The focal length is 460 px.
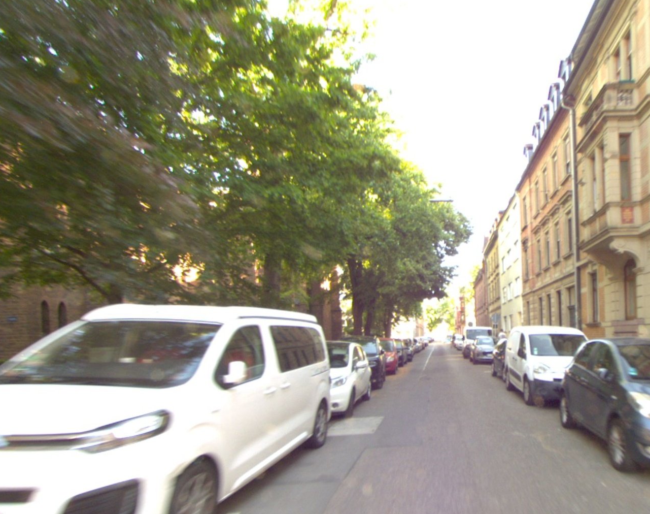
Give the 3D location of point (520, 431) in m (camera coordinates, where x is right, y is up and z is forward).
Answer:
(3.29, -2.92, 7.02)

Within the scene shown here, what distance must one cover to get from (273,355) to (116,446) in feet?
8.03

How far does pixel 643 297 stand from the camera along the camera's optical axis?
39.3 feet

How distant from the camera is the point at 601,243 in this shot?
43.3 ft

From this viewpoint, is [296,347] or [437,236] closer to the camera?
[296,347]

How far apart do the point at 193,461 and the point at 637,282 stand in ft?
45.9

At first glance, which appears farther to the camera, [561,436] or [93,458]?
[561,436]

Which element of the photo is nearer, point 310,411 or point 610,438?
point 610,438

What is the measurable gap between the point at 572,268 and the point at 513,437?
15.4 meters

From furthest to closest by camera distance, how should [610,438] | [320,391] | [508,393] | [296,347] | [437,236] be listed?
[437,236]
[508,393]
[320,391]
[296,347]
[610,438]

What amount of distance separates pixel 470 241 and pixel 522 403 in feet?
95.6

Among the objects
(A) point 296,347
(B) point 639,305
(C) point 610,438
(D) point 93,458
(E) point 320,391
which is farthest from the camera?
(B) point 639,305

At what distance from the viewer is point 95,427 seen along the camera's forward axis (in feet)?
11.4

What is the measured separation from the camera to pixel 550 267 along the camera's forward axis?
23526 mm

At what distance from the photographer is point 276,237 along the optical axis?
13.3m

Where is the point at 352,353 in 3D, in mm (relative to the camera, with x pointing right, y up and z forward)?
(660, -2166, 10461)

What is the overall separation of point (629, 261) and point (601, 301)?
3.10 meters

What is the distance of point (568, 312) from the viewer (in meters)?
20.5

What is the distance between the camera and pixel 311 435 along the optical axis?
6294 millimetres

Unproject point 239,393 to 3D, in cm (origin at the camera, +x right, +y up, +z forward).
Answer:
(-76, -127, 449)

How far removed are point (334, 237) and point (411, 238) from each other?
1122 centimetres

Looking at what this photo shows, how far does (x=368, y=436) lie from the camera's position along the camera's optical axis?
25.1 feet

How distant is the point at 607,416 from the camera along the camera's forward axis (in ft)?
14.7
